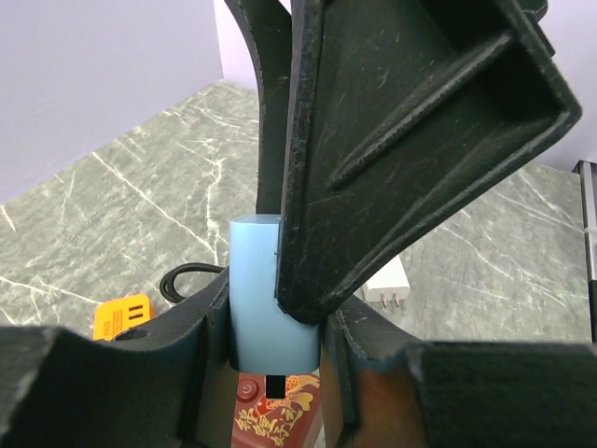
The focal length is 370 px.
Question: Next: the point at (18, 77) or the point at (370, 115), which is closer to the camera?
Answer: Should be the point at (370, 115).

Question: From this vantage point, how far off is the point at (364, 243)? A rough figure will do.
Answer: I'd say 9 centimetres.

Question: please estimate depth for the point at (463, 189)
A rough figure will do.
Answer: The camera is 9 centimetres from the point at (463, 189).

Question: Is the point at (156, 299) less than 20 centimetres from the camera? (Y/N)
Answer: N

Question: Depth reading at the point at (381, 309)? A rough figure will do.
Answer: That's 38 centimetres.

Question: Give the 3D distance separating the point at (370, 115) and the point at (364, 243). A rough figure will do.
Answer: Roughly 3 centimetres in a straight line.

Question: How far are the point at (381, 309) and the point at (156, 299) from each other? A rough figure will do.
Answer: roughly 24 centimetres

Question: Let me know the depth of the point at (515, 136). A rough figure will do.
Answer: Depth: 9 centimetres.

